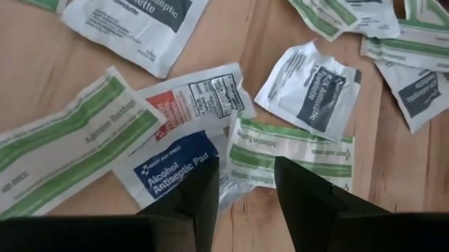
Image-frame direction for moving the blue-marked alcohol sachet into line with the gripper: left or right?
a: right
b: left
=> a
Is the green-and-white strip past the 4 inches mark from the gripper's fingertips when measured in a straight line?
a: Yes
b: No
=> b
